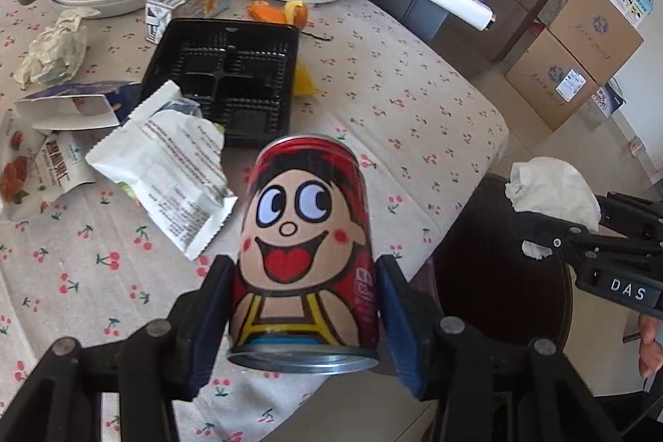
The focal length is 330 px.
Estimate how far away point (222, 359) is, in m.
0.17
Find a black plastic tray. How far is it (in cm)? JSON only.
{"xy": [226, 79], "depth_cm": 23.7}
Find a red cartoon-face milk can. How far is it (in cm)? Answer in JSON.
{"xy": [307, 252], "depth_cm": 9.7}
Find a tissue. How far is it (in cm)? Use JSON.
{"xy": [553, 192], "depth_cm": 16.1}
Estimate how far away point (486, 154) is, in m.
0.33
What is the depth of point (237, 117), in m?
0.25
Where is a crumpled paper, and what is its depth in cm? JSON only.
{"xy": [54, 47], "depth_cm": 20.7}
